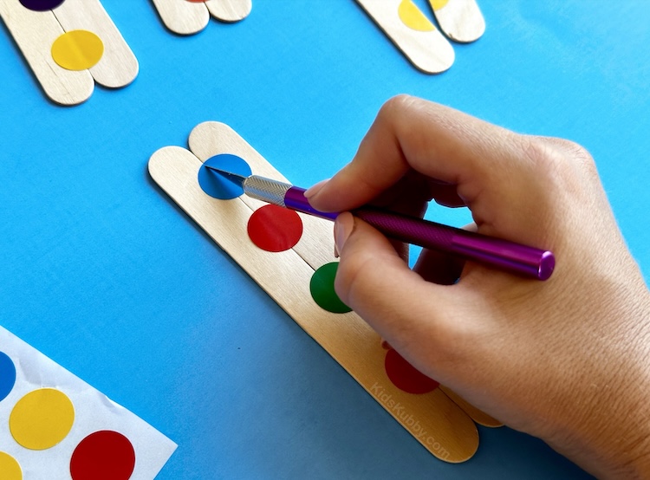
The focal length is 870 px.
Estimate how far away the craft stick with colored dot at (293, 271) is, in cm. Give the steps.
Edge pixels: (165, 147), (475, 453)
Actual span ≈ 15.1 cm
Apparent span = √((475 − 165)² + (453 − 147)²) = 436 px
Distance = focal length × actual span ÷ apparent span = 870 × 15.1 ÷ 436 = 30.1 cm
